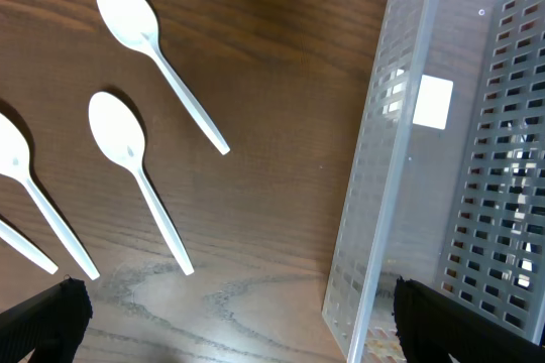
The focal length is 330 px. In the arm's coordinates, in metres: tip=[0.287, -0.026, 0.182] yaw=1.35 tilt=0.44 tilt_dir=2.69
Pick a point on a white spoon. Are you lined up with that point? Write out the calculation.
White spoon: at (124, 18)
Spot straight below the gripper: (212, 213)
Error right in the picture: about -0.072 m
Error up in the picture: about 0.158 m
Picture right, in the arm's axes = (cos(yaw), sin(yaw)) = (cos(1.35), sin(1.35)) = (0.219, 0.976)
Picture up, in the arm's axes = (-sin(yaw), cos(yaw)) = (-0.976, 0.219)
Move = error right * picture right + error up * picture up = -0.072 * (0.219, 0.976) + 0.158 * (-0.976, 0.219) = (-0.170, -0.036) m
Goal = tip + move = (0.287, -0.026) + (-0.170, -0.036) = (0.117, -0.062) m
Distance to move = sqrt((-0.170)^2 + (-0.036)^2) = 0.174 m
Lined up (within 0.02 m)? 0.174 >= 0.02, so no
